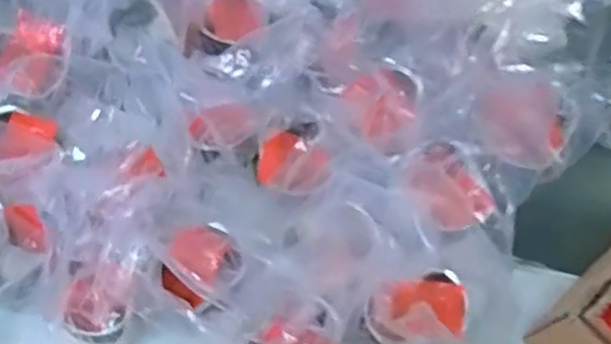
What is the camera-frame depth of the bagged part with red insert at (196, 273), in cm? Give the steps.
Edges: (223, 231), (175, 298)
Real size parallel to the image plane ≈ 6.0 cm
Size in pixels = √((223 − 175)² + (298 − 231)²) = 82 px
Focal length ≈ 730 px
Depth = focal length × real size / size in pixels = 730 × 6.0 / 82 = 53.4 cm
